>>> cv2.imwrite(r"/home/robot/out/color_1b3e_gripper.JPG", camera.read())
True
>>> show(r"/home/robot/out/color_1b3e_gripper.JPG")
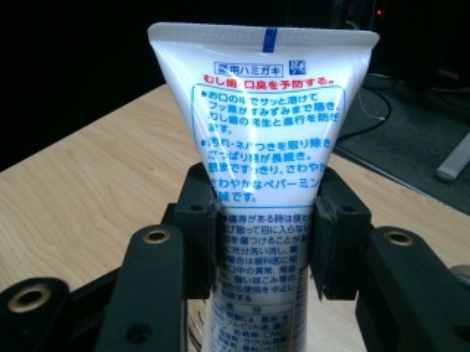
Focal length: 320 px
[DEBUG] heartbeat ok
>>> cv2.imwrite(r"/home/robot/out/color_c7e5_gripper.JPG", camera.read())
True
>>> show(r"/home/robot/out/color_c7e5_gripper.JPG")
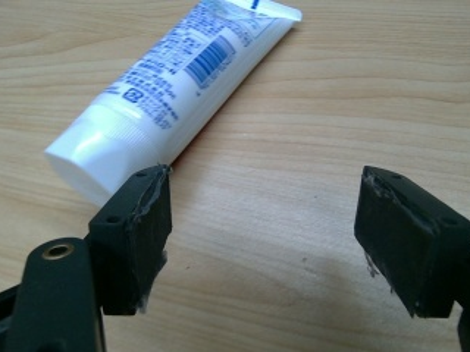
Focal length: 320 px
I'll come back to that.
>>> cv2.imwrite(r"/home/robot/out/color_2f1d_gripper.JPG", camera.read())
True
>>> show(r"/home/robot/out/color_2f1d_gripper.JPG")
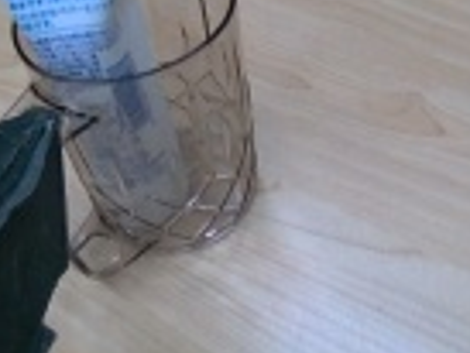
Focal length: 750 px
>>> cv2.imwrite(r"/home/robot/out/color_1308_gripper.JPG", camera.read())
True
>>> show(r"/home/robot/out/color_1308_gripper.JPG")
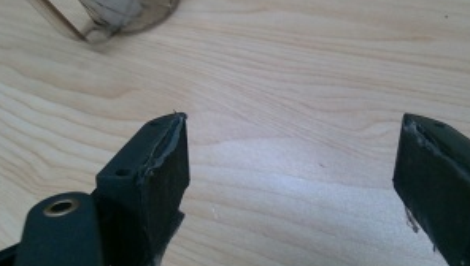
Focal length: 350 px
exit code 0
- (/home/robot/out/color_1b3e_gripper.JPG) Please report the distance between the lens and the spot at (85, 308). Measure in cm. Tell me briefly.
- The depth of the spot at (85, 308) is 6.6 centimetres.
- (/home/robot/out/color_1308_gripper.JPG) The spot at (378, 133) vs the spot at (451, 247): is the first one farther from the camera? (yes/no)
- Yes.
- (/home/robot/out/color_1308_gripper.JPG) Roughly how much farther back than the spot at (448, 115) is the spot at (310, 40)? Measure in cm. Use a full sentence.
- Depth-wise, the spot at (310, 40) exceeds the spot at (448, 115) by 5.2 centimetres.
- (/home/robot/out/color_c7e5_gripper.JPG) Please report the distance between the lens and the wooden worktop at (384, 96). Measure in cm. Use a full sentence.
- The wooden worktop at (384, 96) lies at roughly 15.9 centimetres from the camera.
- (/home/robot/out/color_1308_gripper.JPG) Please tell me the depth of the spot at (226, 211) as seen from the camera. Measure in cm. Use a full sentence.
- The spot at (226, 211) lies at roughly 16.8 centimetres from the camera.
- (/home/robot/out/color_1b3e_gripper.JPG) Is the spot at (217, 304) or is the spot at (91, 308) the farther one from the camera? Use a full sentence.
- Of the spot at (217, 304) and the spot at (91, 308), the camera is farther from the spot at (217, 304).
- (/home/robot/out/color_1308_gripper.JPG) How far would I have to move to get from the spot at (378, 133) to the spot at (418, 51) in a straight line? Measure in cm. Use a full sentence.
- distance from the spot at (378, 133) to the spot at (418, 51) is roughly 6.5 centimetres
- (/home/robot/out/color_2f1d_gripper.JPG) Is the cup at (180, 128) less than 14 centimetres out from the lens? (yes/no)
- No.
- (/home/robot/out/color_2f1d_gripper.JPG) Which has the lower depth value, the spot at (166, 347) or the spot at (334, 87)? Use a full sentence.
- Out of the spot at (166, 347) and the spot at (334, 87), closest to the camera is the spot at (166, 347).
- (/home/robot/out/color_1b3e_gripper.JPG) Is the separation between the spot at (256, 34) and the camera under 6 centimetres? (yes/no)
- No.
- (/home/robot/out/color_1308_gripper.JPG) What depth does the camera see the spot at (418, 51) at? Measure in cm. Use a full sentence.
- The range from the camera to the spot at (418, 51) is 19.5 centimetres.
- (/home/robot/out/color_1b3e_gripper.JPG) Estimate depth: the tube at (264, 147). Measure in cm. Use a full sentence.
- The range from the camera to the tube at (264, 147) is 8.7 centimetres.
